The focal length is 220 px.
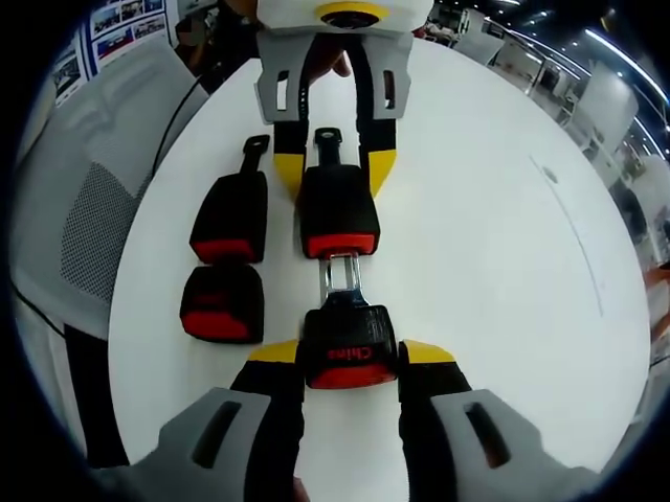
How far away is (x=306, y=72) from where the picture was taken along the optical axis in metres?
0.104

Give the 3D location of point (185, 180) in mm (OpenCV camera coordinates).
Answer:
(-169, -77, 191)

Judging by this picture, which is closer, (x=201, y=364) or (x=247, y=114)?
(x=201, y=364)

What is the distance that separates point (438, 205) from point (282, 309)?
0.519 feet

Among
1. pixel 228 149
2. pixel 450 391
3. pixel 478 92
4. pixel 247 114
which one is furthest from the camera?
pixel 478 92

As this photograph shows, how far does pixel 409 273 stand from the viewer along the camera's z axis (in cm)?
15.7

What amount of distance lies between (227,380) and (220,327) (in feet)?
0.133

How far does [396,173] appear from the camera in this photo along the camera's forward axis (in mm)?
198

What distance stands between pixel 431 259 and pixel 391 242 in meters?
0.036

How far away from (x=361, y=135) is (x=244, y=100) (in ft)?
0.936

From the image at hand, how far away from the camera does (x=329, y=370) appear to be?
0.102 metres

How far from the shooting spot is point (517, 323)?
0.140 meters

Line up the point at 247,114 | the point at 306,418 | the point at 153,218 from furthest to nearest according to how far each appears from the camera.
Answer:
1. the point at 247,114
2. the point at 153,218
3. the point at 306,418

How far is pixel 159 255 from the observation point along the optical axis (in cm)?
14.7

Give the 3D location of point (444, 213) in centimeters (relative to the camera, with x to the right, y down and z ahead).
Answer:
(9.4, -3.3, 18.4)

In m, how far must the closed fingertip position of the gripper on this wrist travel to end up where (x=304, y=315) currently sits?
0.036

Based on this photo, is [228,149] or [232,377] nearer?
[232,377]

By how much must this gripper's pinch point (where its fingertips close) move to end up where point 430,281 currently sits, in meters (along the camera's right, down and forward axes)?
(0.063, -0.038, 0.030)

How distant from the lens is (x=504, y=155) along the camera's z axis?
0.766ft

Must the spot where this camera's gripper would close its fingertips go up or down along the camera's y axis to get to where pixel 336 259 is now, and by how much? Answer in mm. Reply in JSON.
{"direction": "up", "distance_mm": 55}

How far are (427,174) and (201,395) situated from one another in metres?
0.268

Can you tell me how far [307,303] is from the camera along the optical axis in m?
0.141

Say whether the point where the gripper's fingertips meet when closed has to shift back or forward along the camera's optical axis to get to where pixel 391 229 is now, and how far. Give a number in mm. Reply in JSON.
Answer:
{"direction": "forward", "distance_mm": 48}

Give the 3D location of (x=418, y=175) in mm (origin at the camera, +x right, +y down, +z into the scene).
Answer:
(76, -74, 200)

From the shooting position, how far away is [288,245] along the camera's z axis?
6.34 inches

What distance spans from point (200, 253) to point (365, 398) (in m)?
0.141

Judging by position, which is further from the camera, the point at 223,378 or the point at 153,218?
the point at 153,218
